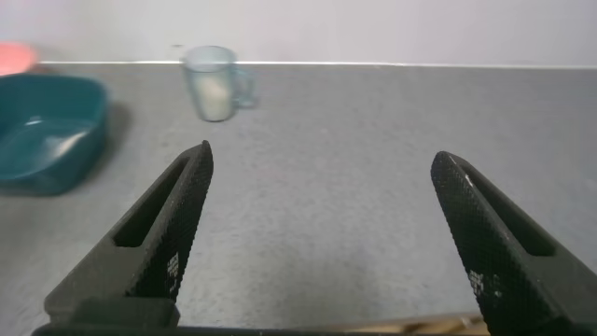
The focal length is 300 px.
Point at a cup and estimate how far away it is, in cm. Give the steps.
Pixel: (220, 84)
Opposite edges: (207, 45), (232, 116)
Size in the image = sqrt((232 - 207)**2 + (116 - 45)**2) = 75 px
Real size ~ 12.7 cm
Distance = focal length * real size / size in the image = 300 * 12.7 / 75 = 50.8 cm
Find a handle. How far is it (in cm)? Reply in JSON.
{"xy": [245, 101], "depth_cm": 60.4}
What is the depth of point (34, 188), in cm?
39.2
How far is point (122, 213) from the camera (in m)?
0.425
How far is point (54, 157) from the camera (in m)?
0.474
